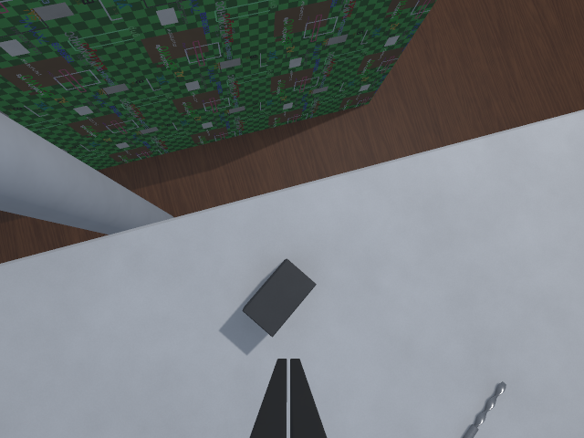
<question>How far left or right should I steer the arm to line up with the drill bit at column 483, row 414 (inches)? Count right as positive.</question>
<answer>5</answer>
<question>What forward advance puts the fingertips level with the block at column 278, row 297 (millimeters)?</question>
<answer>100</answer>
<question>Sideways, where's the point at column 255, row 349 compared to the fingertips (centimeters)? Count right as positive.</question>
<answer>-2</answer>
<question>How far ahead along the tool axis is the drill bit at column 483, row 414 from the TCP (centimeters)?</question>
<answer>9</answer>
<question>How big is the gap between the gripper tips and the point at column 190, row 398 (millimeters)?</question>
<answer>147</answer>
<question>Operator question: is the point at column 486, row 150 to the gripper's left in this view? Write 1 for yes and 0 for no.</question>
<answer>0</answer>
